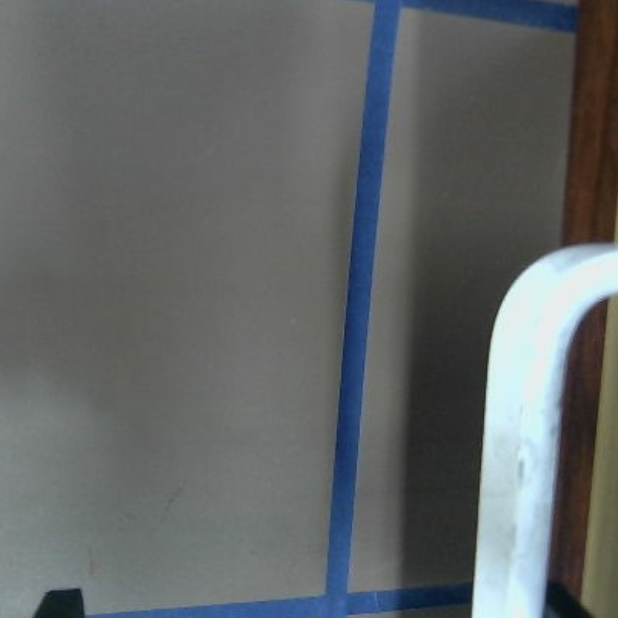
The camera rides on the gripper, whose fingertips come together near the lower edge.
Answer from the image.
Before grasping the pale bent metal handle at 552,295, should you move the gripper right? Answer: Yes
